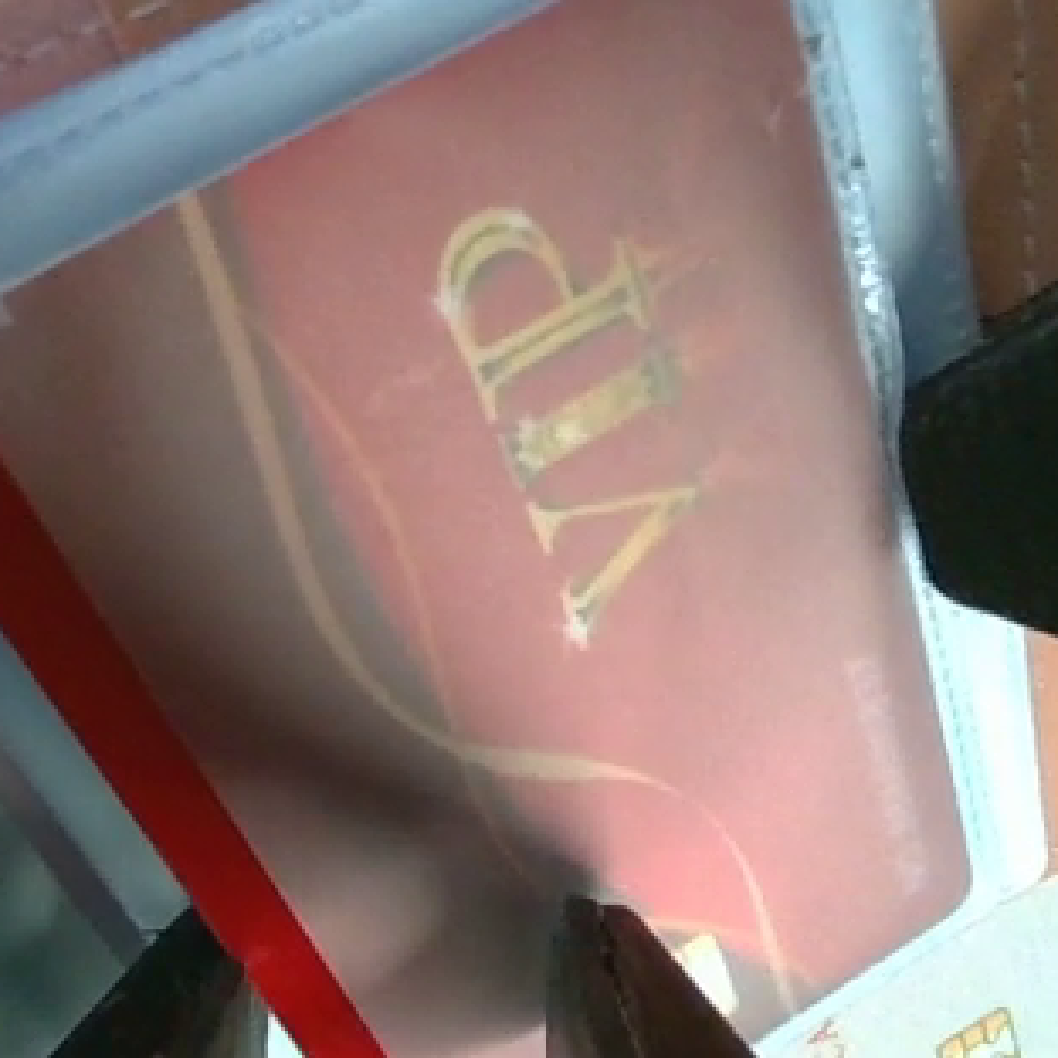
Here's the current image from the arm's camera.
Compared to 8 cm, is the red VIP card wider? no
